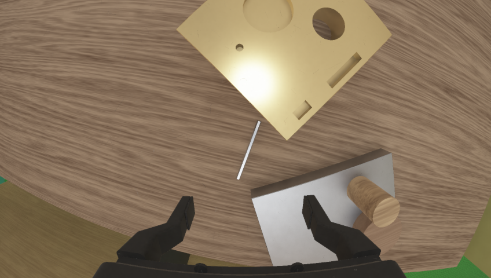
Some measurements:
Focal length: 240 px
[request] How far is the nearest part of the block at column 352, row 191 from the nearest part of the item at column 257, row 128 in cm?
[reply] 1.5 cm
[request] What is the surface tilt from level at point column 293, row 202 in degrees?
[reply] 0°
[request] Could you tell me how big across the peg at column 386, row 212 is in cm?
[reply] 2.6 cm
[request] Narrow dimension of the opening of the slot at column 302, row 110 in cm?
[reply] 0.8 cm
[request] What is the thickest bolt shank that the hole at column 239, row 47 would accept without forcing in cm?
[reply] 0.6 cm
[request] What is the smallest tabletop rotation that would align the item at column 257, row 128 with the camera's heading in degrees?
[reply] 22°
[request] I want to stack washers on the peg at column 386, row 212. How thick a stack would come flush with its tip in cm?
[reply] 5.3 cm
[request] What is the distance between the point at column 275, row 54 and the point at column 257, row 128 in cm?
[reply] 6.9 cm
